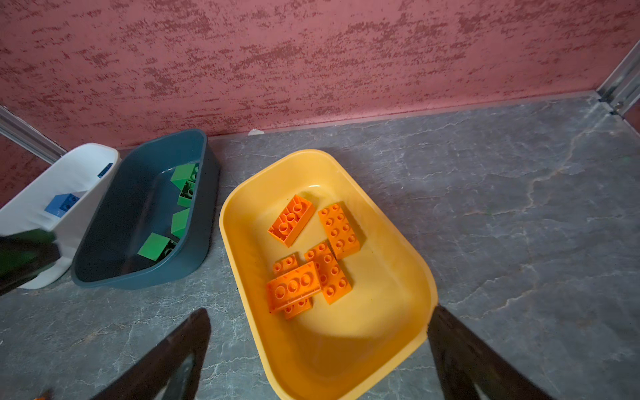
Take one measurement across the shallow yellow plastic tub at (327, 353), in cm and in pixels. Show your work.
Physical size ~ 24.3 cm
Edges: (255, 175), (382, 377)
Apparent size = sqrt((382 - 255)**2 + (377 - 175)**2) = 239 px
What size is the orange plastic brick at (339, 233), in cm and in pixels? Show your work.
Physical size ~ 6.6 cm
Edges: (328, 207), (350, 255)
Apparent size = sqrt((350 - 328)**2 + (255 - 207)**2) = 53 px
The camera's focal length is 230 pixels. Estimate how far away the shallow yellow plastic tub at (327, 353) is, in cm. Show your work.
Depth = focal length * physical size / apparent size = 230 * 24.3 / 239 = 23.4 cm
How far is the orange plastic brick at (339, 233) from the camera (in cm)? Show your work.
Depth = focal length * physical size / apparent size = 230 * 6.6 / 53 = 28.6 cm
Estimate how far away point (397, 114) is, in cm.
42.3
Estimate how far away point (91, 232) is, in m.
0.315
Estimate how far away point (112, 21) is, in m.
0.344
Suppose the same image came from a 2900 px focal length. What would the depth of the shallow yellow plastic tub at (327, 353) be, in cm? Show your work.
Depth = focal length * physical size / apparent size = 2900 * 24.3 / 239 = 294.9 cm
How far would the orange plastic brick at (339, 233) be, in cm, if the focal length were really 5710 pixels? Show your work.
Depth = focal length * physical size / apparent size = 5710 * 6.6 / 53 = 711.1 cm
